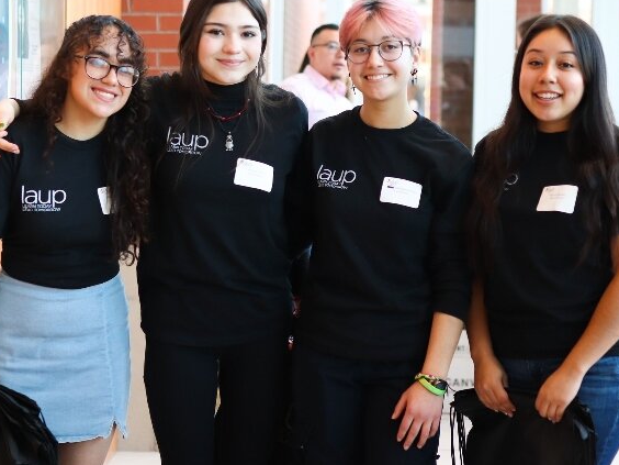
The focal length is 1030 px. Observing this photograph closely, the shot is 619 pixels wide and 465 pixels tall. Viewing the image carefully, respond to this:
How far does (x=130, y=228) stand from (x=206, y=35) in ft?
1.62

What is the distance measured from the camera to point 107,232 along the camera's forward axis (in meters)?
2.41

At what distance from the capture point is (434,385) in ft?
7.63

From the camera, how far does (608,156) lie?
7.31 ft

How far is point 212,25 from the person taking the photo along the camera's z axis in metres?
2.47

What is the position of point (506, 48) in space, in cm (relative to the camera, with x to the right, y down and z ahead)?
(114, -106, 594)

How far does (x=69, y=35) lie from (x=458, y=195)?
38.2 inches

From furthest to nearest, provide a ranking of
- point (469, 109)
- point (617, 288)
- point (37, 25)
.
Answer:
point (469, 109) → point (37, 25) → point (617, 288)

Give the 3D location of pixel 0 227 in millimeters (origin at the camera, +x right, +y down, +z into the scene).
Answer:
(-673, -12, 2265)

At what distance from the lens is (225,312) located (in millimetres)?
2464

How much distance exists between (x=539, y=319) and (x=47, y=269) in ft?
3.65

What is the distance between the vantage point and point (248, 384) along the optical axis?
2.54 m

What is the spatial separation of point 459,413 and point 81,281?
939 mm

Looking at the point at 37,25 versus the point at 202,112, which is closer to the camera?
the point at 202,112

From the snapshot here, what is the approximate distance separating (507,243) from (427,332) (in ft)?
0.91

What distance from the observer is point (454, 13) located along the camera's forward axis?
6098 mm

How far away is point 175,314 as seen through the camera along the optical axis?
248 centimetres

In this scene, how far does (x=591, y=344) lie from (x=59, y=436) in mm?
1249

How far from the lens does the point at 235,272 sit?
2.46 m

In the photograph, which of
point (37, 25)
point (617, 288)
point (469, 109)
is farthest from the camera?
point (469, 109)

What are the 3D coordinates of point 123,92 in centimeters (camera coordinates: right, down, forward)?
(-43, -32, 239)

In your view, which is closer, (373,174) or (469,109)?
(373,174)
